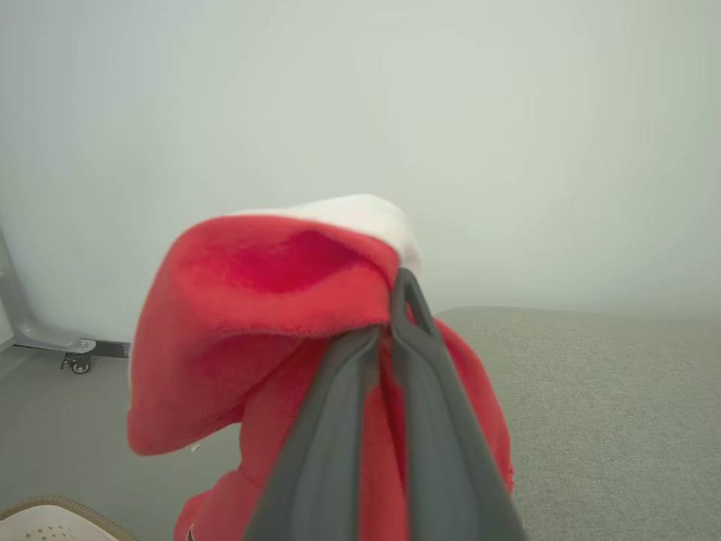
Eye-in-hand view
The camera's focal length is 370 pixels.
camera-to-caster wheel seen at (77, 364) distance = 0.883 metres
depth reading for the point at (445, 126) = 0.632 metres
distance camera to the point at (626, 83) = 0.567 metres
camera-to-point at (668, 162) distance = 0.610 metres
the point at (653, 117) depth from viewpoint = 0.583 metres
